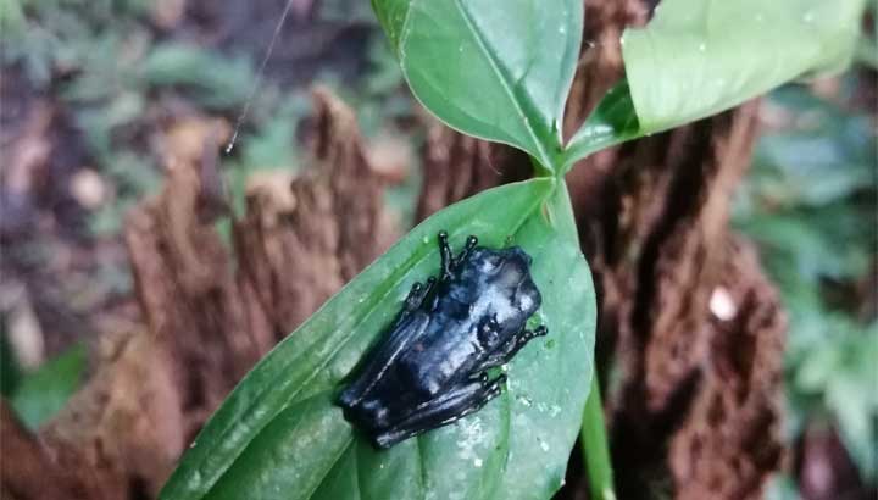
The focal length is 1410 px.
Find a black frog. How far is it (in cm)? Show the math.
Pixel: (446, 344)
Edges: (368, 434), (524, 254)
Size in the image = √((524 − 368)² + (434 − 254)²) = 238 px
Physical size ≈ 3.4 cm
Distance = focal length × physical size ÷ size in the image = 1410 × 3.4 ÷ 238 = 20.1 cm
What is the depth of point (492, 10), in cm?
19.6
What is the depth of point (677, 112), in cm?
19.4
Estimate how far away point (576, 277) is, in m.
0.19
